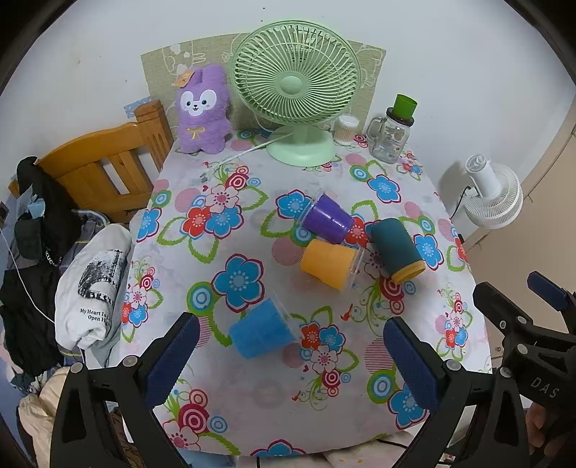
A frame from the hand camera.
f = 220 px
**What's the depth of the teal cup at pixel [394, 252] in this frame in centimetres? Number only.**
33.4

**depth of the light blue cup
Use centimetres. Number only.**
25.4

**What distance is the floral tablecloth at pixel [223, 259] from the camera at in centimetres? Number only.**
36.1

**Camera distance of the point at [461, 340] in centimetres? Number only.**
30.6

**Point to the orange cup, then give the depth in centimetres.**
[329, 264], 30.4 centimetres

